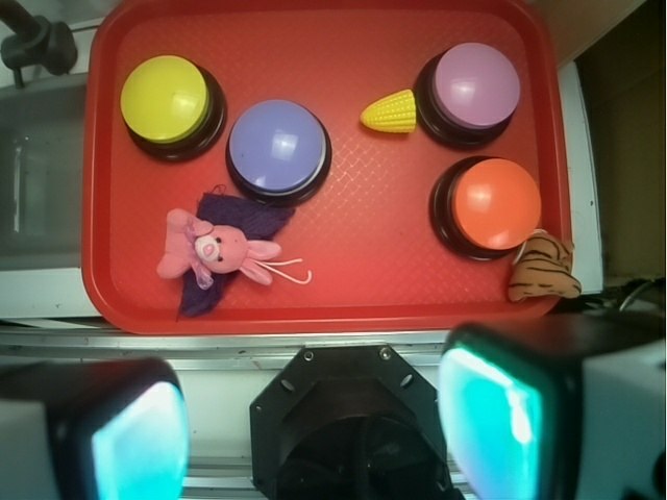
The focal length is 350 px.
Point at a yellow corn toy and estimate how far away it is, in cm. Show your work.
Pixel: (390, 111)
Opposite edges: (361, 120), (416, 109)
Span in the image = √((416 - 361)² + (120 - 109)²) = 56 px
Real span ≈ 4.5 cm
Depth = focal length × real span / span in the image = 350 × 4.5 / 56 = 28.1 cm
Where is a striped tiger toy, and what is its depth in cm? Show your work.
Pixel: (544, 269)
Opposite edges: (541, 229), (544, 296)
Span in the image = √((544 - 541)² + (296 - 229)²) = 67 px
Real span ≈ 5.5 cm
Depth = focal length × real span / span in the image = 350 × 5.5 / 67 = 28.7 cm
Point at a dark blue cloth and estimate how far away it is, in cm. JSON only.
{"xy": [245, 220], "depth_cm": 27.9}
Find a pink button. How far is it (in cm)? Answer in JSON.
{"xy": [477, 86], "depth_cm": 26.2}
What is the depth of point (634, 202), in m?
0.284
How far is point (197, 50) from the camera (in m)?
0.295
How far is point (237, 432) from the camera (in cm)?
29.4
